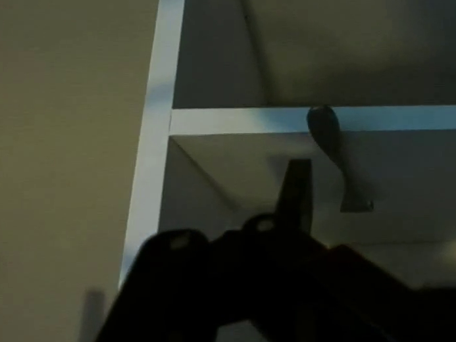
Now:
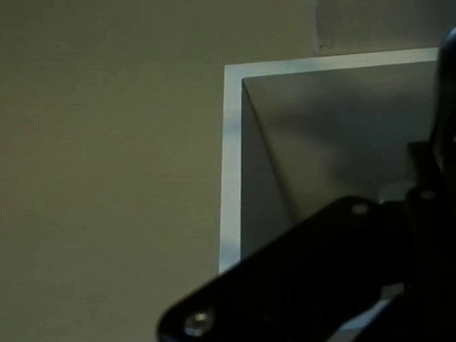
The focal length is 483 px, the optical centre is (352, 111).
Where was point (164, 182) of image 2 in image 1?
[132, 49]
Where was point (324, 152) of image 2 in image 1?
[305, 1]
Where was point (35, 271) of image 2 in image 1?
out of view
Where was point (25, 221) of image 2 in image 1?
out of view
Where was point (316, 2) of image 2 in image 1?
out of view
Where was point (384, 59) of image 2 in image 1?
out of view
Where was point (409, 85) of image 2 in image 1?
out of view
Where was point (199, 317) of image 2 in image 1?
on the gripper
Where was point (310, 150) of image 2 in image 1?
out of view
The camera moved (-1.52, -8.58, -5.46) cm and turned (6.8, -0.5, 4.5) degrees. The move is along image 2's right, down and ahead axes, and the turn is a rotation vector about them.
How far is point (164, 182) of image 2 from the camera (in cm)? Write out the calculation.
Match in image 1: (132, 49)
Lens distortion: small
With the camera's turn undone = (132, 49) rotated by (-6.8, 0.5, -4.5) degrees = (136, 124)
Parallax in y = 124 - 182 = -58 px
Pixels from centre = 124 - 111 = 13 px
Depth = (focal length * move down - pixels from centre * move ahead) / parallax = (483 * (-8.58) - 13 * (-5.46)) / (-58) = (-4144.14 - (-70.98)) / (-58) = -4073.16 / (-58) = 70.2 cm
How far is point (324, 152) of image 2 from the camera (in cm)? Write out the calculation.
Match in image 1: (305, 1)
Lens distortion: small
With the camera's turn undone = (305, 1) rotated by (-6.8, 0.5, -4.5) degrees = (304, 64)
Parallax in y = 64 - 152 = -88 px
Pixels from centre = 64 - 111 = -47 px
Depth = (focal length * move down - pixels from centre * move ahead) / parallax = (483 * (-8.58) - (-47) * (-5.46)) / (-88) = (-4144.14 - 256.62) / (-88) = -4400.76 / (-88) = 50.0 cm
